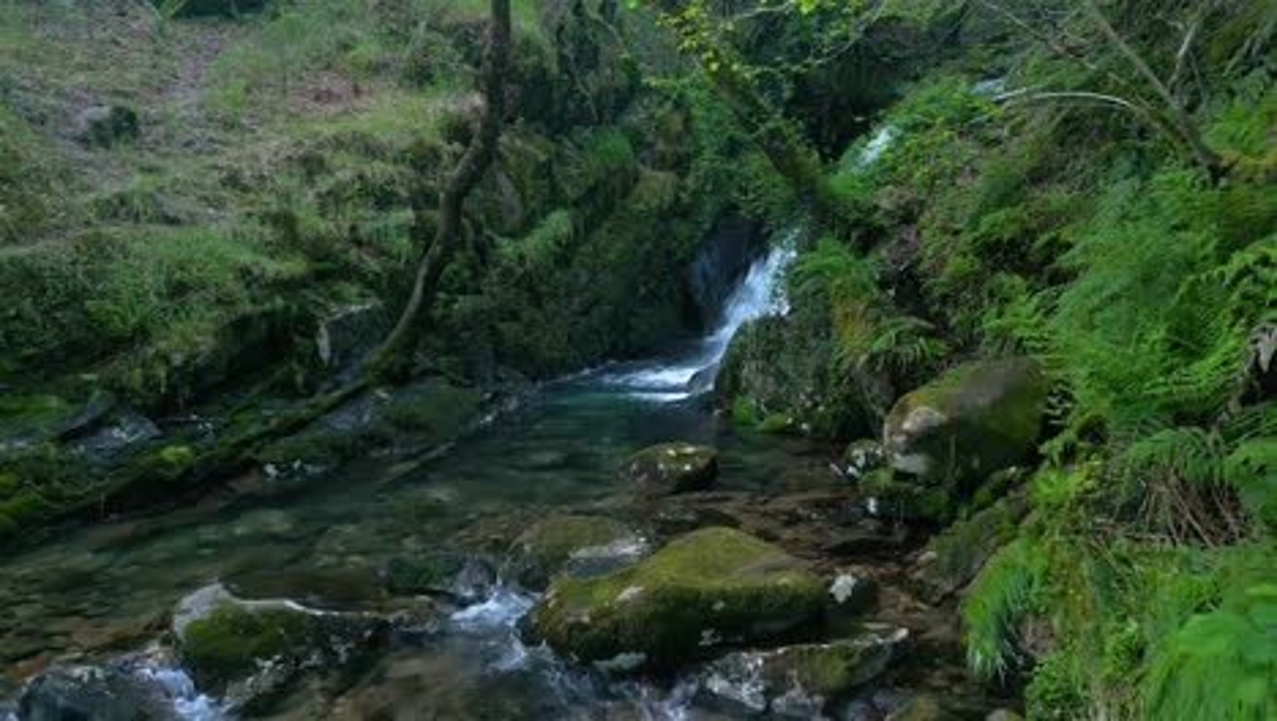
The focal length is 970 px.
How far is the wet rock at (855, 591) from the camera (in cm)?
569.9
